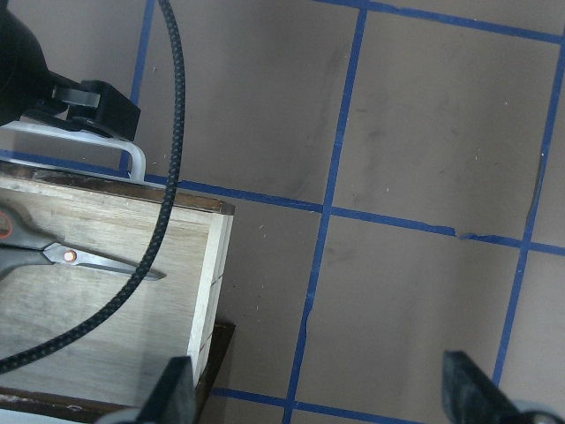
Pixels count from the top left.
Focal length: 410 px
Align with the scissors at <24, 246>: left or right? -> From what I can see, left.
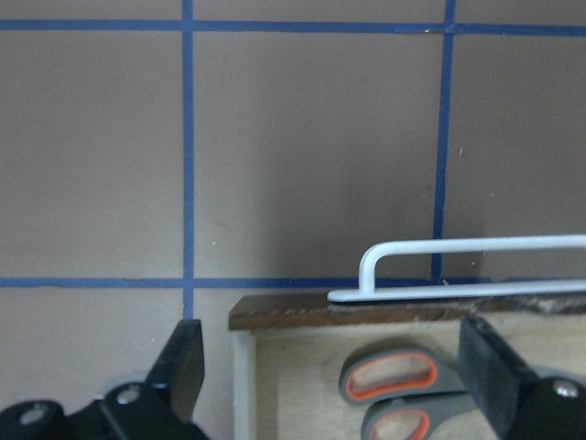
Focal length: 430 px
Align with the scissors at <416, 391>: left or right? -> From what I can see, right.
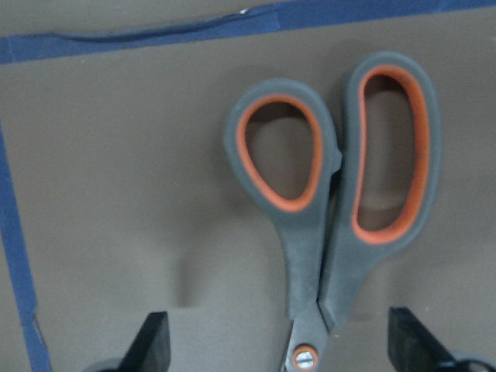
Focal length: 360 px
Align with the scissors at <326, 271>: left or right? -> From what I can see, right.
